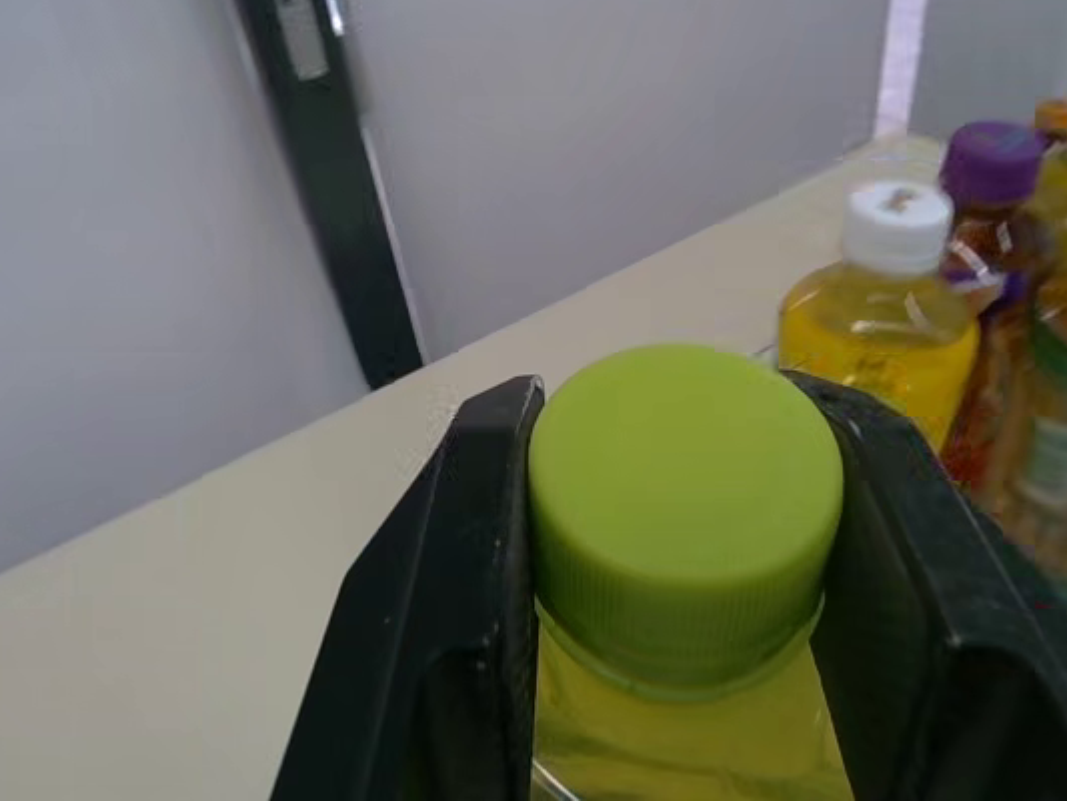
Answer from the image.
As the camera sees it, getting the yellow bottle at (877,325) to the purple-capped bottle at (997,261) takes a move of 0.05 m to the right, 0.02 m up and 0.03 m forward.
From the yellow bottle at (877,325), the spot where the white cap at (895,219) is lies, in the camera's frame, 0.00 m to the right, 0.03 m up and 0.01 m back.
